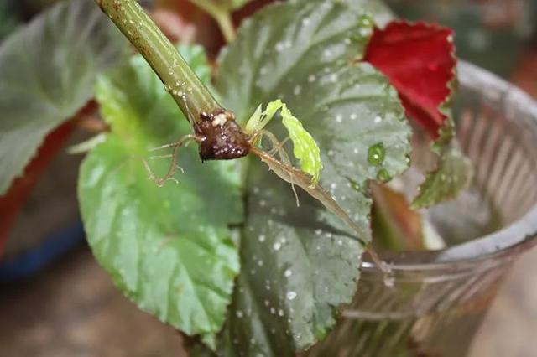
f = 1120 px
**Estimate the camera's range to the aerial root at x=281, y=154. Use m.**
approx. 0.283 m

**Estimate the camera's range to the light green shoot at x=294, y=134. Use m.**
approx. 0.268 m

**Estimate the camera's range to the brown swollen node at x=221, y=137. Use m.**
approx. 0.262 m

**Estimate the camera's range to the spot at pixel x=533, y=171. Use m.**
approx. 0.421 m

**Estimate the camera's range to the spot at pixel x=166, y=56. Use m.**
approx. 0.264 m

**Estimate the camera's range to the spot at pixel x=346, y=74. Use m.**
approx. 0.325 m

